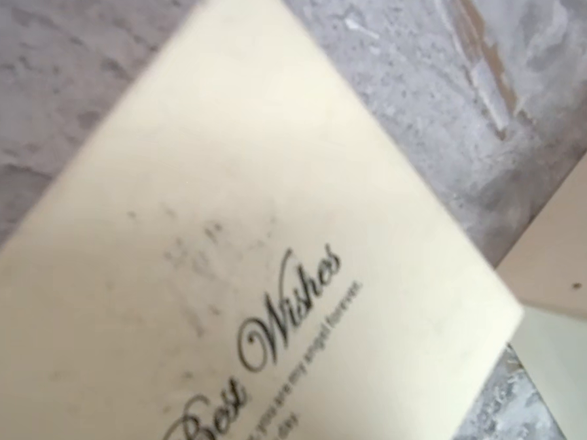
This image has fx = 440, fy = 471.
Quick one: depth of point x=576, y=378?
Around 12.4 centimetres.

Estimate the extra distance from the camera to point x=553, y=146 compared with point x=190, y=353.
Around 8.5 centimetres.

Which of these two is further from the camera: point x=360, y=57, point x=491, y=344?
Point x=360, y=57.

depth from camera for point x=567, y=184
Around 14.3 centimetres.

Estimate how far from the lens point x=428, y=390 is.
Around 7.8 centimetres.

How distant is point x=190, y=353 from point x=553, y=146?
Around 13.2 centimetres.

